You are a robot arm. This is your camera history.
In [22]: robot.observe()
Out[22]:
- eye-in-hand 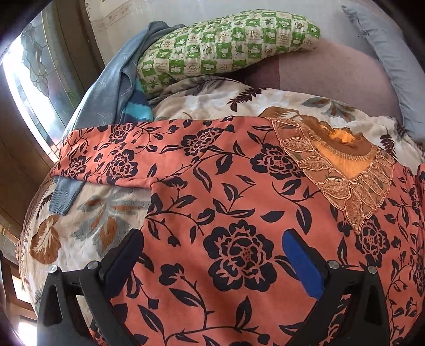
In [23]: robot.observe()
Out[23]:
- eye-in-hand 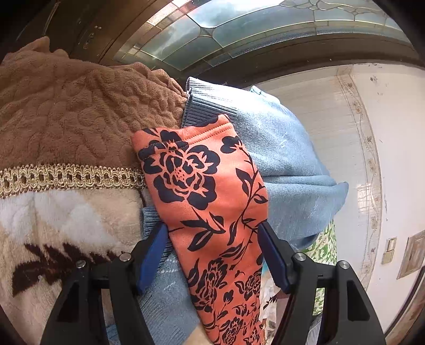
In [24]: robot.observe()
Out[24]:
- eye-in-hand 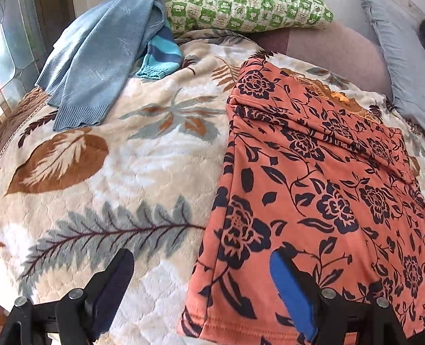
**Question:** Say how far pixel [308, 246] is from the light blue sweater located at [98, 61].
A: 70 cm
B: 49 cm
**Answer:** B

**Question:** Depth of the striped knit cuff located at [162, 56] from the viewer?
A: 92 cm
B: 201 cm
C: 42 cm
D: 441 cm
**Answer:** C

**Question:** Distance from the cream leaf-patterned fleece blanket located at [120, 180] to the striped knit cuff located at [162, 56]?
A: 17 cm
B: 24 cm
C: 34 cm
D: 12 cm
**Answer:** C

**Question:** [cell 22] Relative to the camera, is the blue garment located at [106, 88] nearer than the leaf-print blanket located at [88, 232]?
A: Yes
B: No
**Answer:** B

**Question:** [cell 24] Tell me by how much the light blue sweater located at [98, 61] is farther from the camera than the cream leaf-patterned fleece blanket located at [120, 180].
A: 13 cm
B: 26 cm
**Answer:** A

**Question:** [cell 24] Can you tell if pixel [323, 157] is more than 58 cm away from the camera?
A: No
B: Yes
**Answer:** A

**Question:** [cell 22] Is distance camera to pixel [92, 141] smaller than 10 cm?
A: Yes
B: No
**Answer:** B

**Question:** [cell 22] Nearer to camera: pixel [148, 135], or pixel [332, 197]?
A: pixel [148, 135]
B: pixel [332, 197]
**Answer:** B

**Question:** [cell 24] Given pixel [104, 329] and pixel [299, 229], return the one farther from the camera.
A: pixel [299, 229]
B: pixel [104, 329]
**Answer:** A

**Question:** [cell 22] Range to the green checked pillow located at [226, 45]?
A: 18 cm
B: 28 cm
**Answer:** B

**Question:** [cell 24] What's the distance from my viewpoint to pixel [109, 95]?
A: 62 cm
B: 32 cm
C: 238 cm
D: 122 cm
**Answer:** B

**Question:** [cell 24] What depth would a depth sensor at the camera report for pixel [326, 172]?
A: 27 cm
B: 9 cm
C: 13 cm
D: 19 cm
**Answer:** A

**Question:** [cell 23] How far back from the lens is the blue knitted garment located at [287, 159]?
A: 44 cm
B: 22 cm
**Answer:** B

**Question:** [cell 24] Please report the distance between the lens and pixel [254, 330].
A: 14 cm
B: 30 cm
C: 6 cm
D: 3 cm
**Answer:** A

